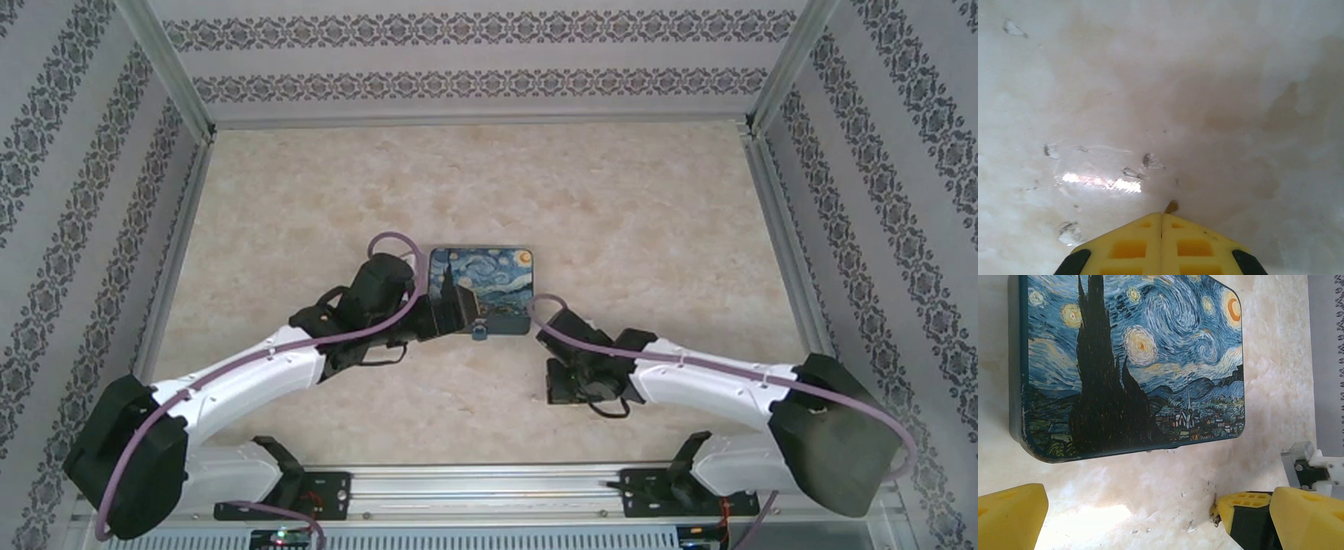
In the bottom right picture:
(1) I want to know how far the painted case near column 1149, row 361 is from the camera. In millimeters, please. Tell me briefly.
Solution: Approximately 135 mm.
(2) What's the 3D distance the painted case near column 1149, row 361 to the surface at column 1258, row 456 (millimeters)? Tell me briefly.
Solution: Somewhere around 301 mm.
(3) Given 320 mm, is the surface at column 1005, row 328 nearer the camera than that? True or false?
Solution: true
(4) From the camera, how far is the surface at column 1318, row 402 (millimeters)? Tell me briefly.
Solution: It's roughly 602 mm from the lens.
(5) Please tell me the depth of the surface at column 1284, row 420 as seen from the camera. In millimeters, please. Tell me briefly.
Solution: It's roughly 432 mm from the lens.
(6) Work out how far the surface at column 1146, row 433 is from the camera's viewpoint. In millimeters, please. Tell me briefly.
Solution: Maybe 131 mm.
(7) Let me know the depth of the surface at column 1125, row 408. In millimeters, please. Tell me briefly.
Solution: 123 mm or so.
